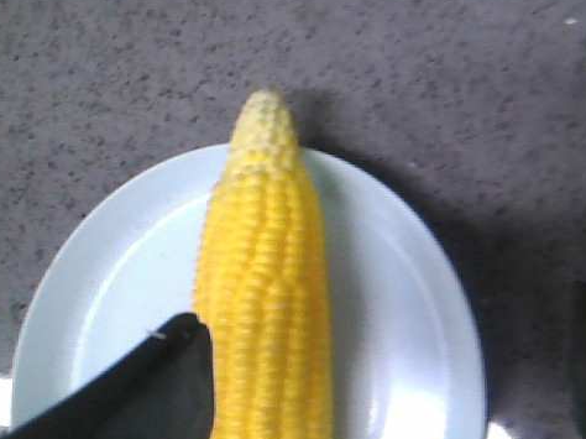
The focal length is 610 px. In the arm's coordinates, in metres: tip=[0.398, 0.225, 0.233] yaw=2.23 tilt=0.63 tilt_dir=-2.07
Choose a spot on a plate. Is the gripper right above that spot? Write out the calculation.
Plate: at (411, 409)
Going straight down, the gripper lands at: (475, 336)
Offset right in the picture ≈ -0.026 m
Offset up in the picture ≈ -0.025 m
Picture right, in the arm's axes = (cos(yaw), sin(yaw)) = (cos(2.23), sin(2.23)) = (-0.612, 0.790)
Picture up, in the arm's axes = (-sin(yaw), cos(yaw)) = (-0.790, -0.612)
Move = offset right × picture right + offset up × picture up = -0.026 × (-0.612, 0.790) + (-0.025) × (-0.790, -0.612) = (0.036, -0.005) m
Target = tip + move = (0.398, 0.225) + (0.036, -0.005) = (0.434, 0.220) m
Distance to move = √(0.036² + (-0.005)²) = 0.036 m
Lined up (within 0.02 m)? 0.036 ≥ 0.02, so no
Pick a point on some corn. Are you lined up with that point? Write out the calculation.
Corn: at (262, 302)
Going straight down, the gripper lands at: (475, 336)
Offset right in the picture ≈ -0.058 m
Offset up in the picture ≈ 0.012 m
Picture right, in the arm's axes = (cos(yaw), sin(yaw)) = (cos(2.23), sin(2.23)) = (-0.612, 0.790)
Picture up, in the arm's axes = (-sin(yaw), cos(yaw)) = (-0.790, -0.612)
Move = offset right × picture right + offset up × picture up = -0.058 × (-0.612, 0.790) + 0.012 × (-0.790, -0.612) = (0.026, -0.053) m
Target = tip + move = (0.398, 0.225) + (0.026, -0.053) = (0.424, 0.172) m
Distance to move = √(0.026² + (-0.053)²) = 0.059 m
Lined up (within 0.02 m)? 0.059 ≥ 0.02, so no
